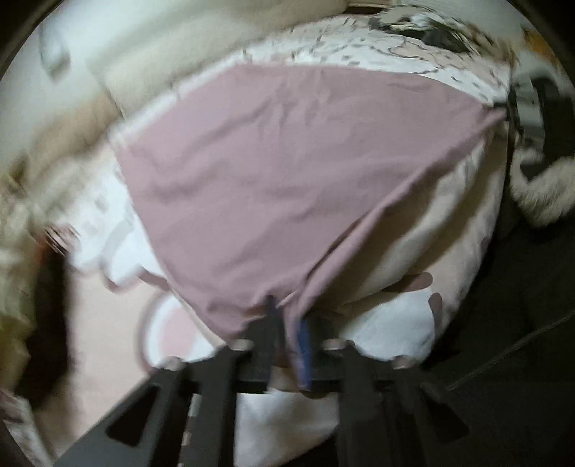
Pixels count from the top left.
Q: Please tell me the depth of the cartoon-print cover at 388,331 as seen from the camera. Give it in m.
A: 0.121
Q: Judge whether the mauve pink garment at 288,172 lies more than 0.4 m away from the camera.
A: no
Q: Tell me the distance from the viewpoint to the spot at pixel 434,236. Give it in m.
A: 0.129
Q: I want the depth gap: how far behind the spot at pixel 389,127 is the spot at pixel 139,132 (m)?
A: 0.198
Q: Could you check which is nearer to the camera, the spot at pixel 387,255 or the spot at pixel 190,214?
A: spot at pixel 387,255
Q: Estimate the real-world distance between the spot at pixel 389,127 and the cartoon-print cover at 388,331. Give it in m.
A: 0.199
